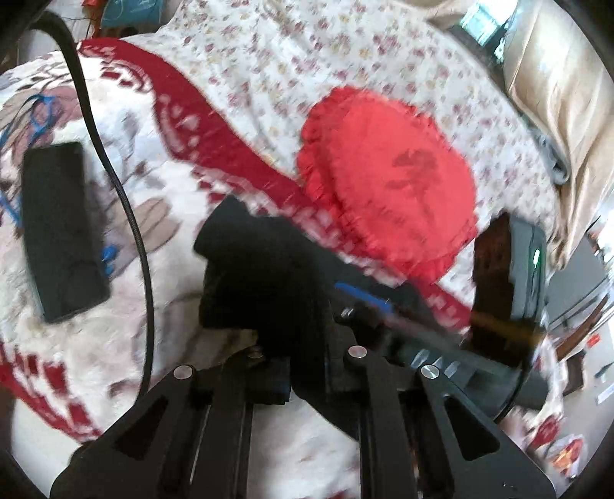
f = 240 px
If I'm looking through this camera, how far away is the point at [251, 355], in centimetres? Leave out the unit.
8.2
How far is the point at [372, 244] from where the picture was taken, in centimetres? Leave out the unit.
36.1
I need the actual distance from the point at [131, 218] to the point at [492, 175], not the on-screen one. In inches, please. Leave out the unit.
30.9
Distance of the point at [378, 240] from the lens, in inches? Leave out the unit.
14.5
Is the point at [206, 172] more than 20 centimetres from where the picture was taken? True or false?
True.
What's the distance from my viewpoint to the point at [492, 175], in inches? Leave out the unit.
19.0
